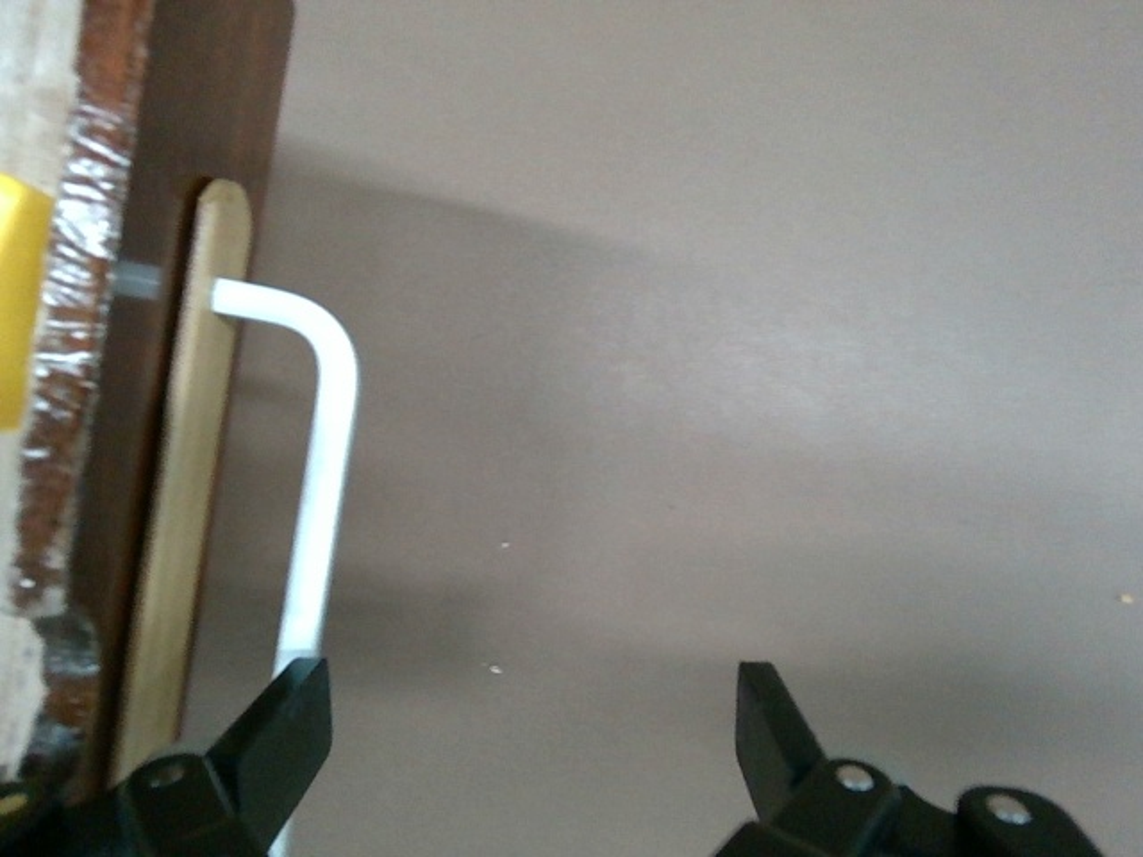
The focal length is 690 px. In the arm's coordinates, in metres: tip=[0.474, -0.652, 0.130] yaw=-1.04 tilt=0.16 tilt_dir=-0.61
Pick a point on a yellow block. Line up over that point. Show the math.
Yellow block: at (29, 232)
Spot straight below the gripper: (507, 573)
Gap right in the picture ≈ -0.112 m
Gap up in the picture ≈ 0.111 m
Picture right, in the arm's axes = (cos(yaw), sin(yaw)) = (cos(-1.04), sin(-1.04)) = (0.506, -0.862)
Picture up, in the arm's axes = (-sin(yaw), cos(yaw)) = (0.862, 0.506)
Move = gap right * picture right + gap up * picture up = -0.112 * (0.506, -0.862) + 0.111 * (0.862, 0.506) = (0.039, 0.153) m
Target = tip + move = (0.474, -0.652) + (0.039, 0.153) = (0.513, -0.499) m
Length of the move = sqrt(0.039^2 + 0.153^2) = 0.158 m
Lined up before moving (within 0.02 m)? 0.158 >= 0.02, so no
